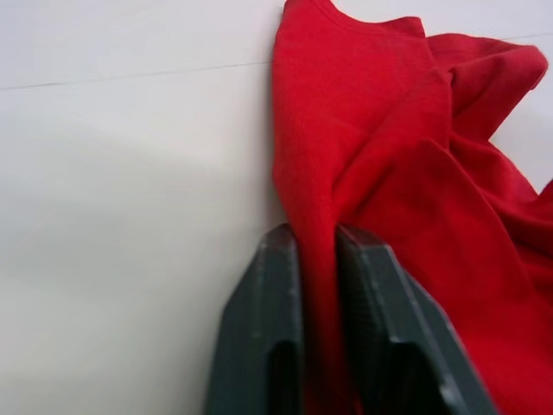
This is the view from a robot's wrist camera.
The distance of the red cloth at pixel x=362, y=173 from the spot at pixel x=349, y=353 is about 5.7 centimetres.
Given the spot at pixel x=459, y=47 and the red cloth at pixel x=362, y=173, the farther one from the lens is the spot at pixel x=459, y=47.
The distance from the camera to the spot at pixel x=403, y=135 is 12.0 centimetres.
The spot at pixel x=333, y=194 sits 10.2 centimetres from the camera.
